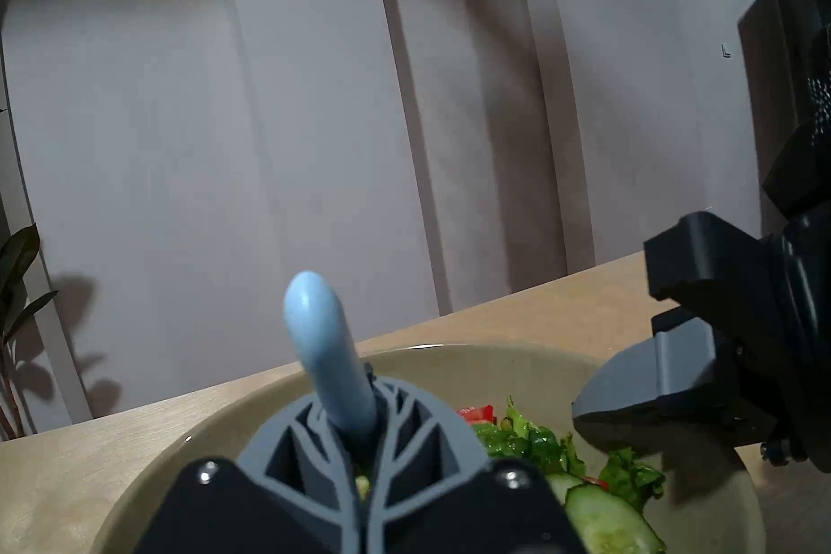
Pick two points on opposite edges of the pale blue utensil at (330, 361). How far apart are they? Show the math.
Physical span ≈ 1.1 cm
Edges: (305, 371), (356, 352)
Span in pixels = √((356 − 305)² + (371 − 352)²) = 54 px
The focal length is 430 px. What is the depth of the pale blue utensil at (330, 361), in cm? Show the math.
Depth = focal length × physical span / span in pixels = 430 × 1.1 / 54 = 8.8 cm
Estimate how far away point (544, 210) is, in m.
1.974
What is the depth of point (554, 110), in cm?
187.0
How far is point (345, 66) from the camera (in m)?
1.425
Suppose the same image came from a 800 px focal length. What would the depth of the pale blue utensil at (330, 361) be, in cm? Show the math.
Depth = focal length × physical span / span in pixels = 800 × 1.1 / 54 = 16.3 cm
